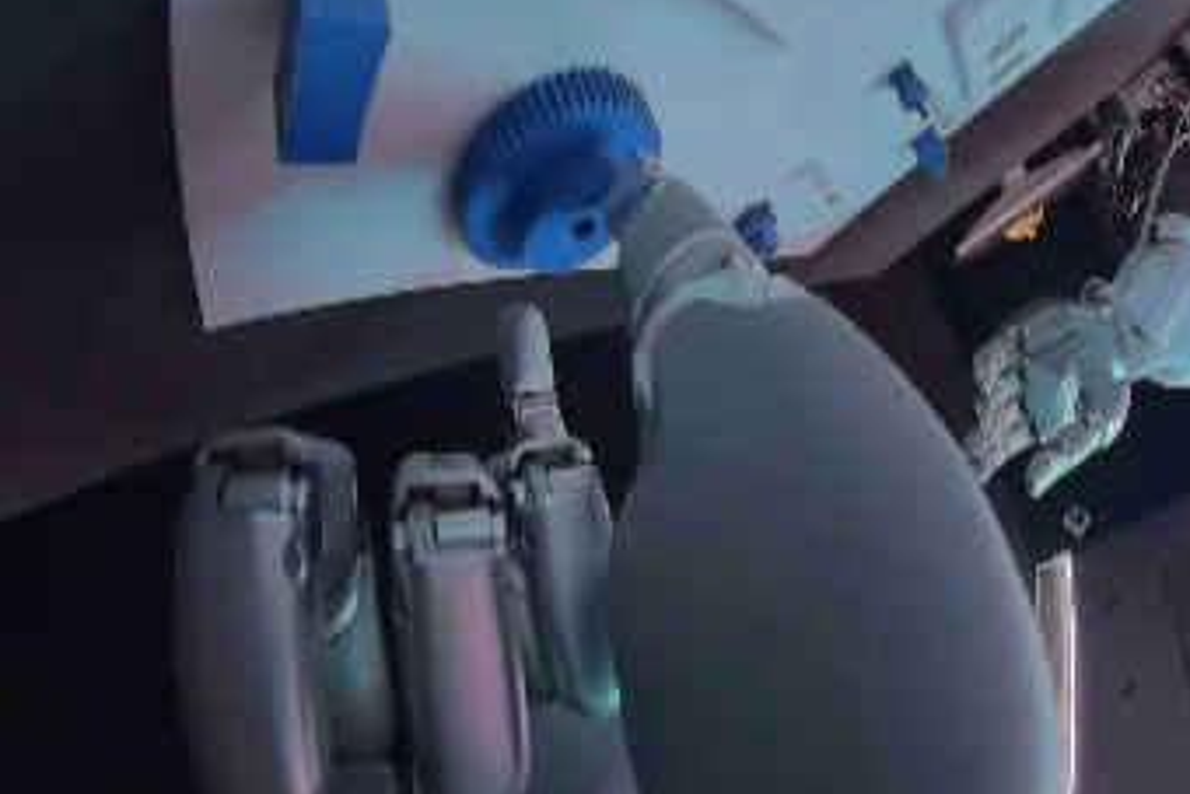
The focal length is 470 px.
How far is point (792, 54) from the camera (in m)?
0.133
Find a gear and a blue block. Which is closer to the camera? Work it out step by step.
Gear: pixel (558, 166), depth ≈ 11.0 cm
Blue block: pixel (330, 36), depth ≈ 4.2 cm
Compare the depths: 4.2 < 11.0
Answer: blue block
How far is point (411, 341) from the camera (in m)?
0.178
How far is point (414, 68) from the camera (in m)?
0.078
